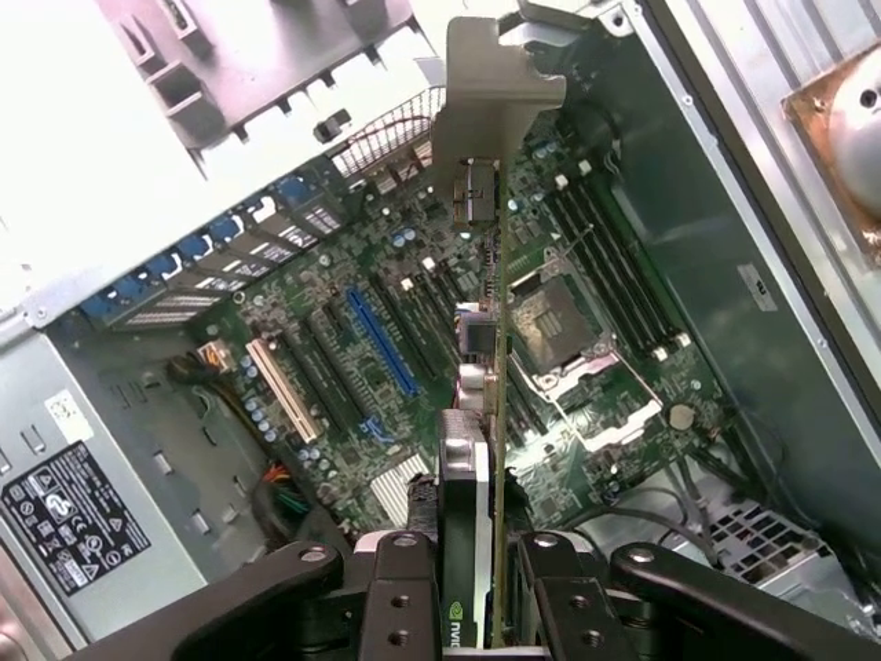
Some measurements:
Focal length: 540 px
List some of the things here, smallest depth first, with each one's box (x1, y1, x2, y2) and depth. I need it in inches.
1. metal computer case: [0, 1, 881, 646], 12.2 in
2. green motherboard: [190, 117, 724, 536], 16.3 in

